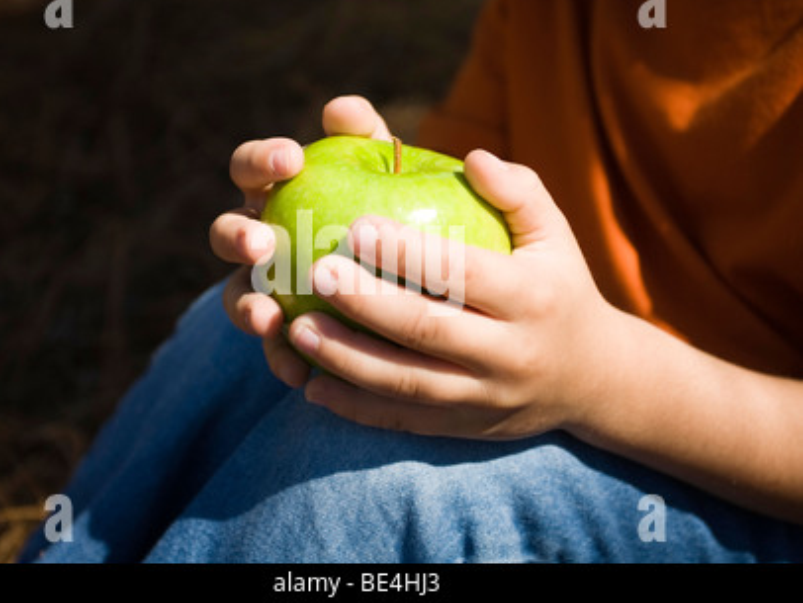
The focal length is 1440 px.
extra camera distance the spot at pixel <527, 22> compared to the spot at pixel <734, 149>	0.085 meters
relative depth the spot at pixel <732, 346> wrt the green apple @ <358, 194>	0.066 meters
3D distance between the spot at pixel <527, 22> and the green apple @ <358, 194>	0.172 meters
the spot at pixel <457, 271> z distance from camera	0.421 meters
